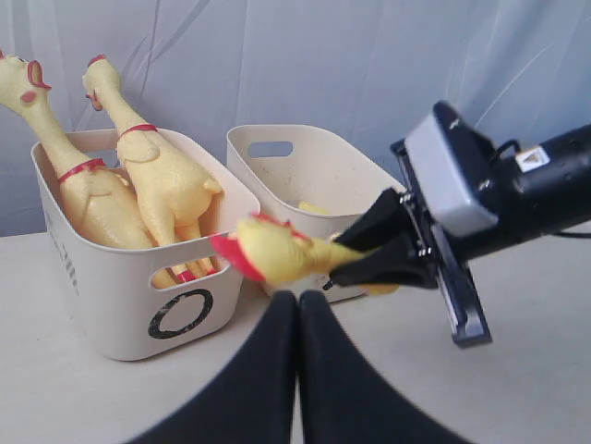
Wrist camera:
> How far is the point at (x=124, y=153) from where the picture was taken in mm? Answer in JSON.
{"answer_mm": 506}
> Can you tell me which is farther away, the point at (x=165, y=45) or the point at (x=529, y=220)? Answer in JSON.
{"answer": "point at (x=165, y=45)"}
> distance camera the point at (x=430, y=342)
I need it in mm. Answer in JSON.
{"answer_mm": 545}
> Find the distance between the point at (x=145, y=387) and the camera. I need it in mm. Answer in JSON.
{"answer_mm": 425}
